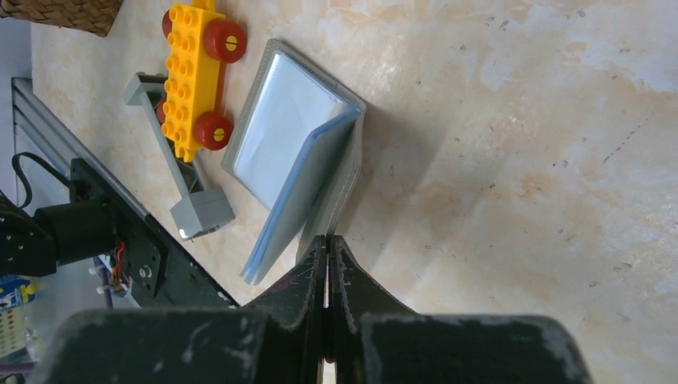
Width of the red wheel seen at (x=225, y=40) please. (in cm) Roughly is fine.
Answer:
About 3 cm.
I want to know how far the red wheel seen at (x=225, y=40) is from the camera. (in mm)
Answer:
About 227 mm.
